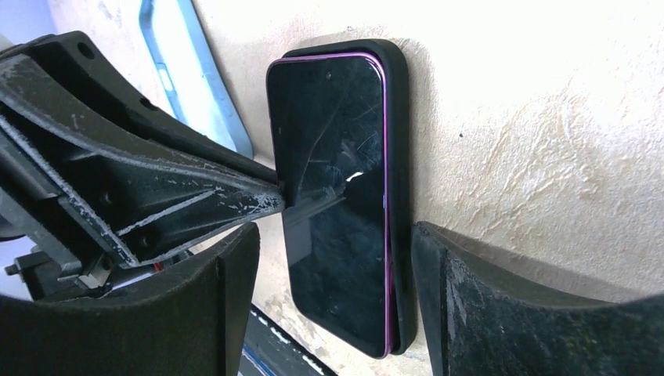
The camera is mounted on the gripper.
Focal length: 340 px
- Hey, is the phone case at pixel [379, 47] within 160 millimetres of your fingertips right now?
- yes
